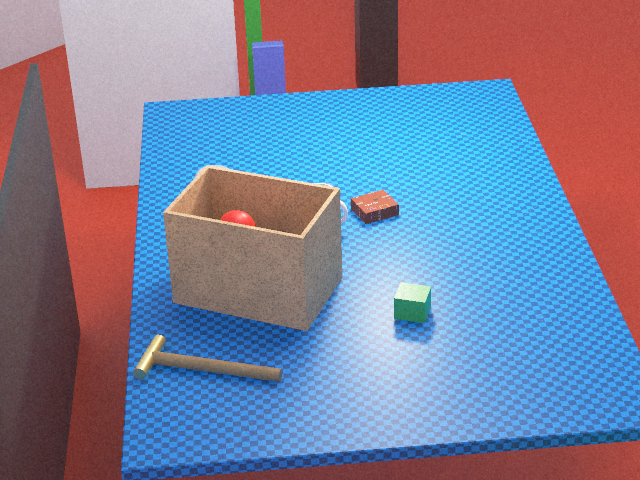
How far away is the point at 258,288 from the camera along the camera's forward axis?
103.97 inches

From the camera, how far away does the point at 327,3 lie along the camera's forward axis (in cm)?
598.8

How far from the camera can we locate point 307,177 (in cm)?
317.1

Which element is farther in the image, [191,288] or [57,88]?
[57,88]

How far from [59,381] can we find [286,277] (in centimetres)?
108.3

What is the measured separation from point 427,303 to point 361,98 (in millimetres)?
995

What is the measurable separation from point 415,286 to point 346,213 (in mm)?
317

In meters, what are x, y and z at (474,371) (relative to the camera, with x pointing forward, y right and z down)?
(2.526, 0.294, 0.251)

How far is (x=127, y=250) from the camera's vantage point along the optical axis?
4301 millimetres

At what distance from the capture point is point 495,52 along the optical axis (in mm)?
5493

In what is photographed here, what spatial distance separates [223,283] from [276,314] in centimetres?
12.4

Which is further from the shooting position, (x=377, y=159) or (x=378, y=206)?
(x=377, y=159)

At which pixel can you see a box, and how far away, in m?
(374, 206), 2.991 m

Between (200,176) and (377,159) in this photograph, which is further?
(377,159)

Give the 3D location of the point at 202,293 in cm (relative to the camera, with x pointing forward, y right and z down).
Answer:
(270.4, -24.0, 10.9)

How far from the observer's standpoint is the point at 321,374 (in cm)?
253.3

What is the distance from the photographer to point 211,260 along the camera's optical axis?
8.690 feet

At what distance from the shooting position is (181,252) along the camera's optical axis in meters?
2.667
